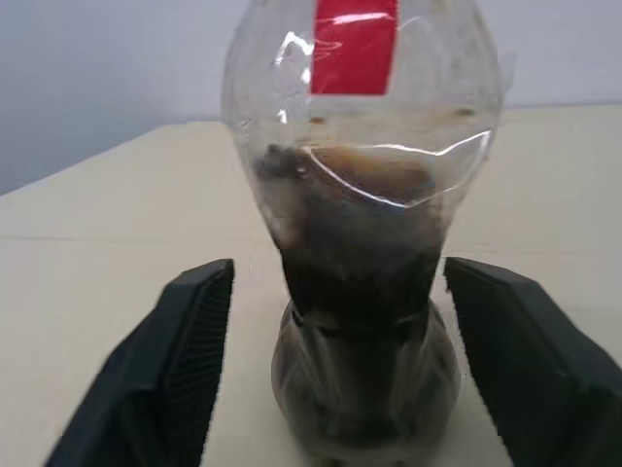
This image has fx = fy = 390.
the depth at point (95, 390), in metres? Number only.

0.060

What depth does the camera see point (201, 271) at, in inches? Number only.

3.5

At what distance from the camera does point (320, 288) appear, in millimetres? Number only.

76

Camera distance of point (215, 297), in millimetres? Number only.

83

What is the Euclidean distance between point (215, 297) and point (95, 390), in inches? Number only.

1.1

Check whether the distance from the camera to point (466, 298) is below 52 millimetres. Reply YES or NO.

NO.

